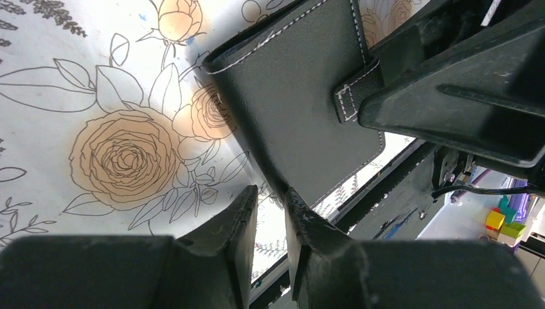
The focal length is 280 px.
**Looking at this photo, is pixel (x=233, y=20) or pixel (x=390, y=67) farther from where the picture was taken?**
Pixel (x=390, y=67).

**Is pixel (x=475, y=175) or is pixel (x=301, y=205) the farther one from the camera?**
Pixel (x=475, y=175).

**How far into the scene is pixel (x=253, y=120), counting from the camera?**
11.8 centimeters.

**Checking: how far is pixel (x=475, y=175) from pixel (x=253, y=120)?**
44.7 centimeters.

